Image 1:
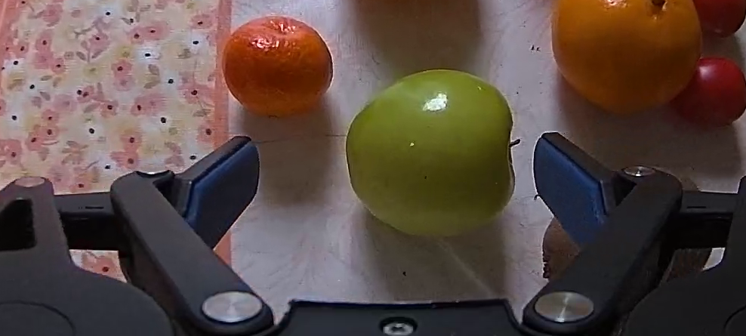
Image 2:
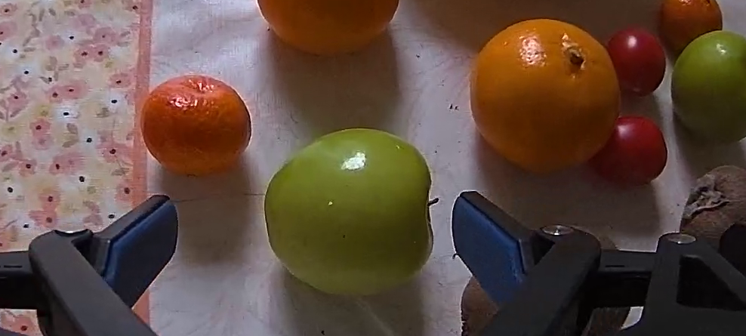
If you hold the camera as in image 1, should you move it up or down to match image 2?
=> Up
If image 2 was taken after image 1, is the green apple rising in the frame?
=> No
